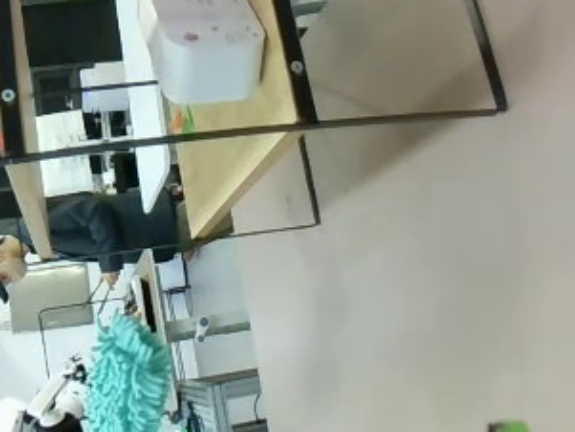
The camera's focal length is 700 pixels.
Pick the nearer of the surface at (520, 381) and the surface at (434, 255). the surface at (520, 381)
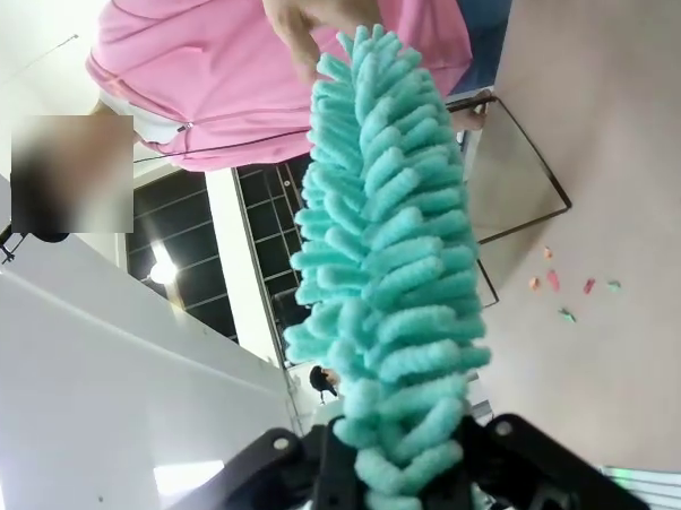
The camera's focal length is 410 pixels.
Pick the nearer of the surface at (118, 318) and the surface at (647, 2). the surface at (647, 2)
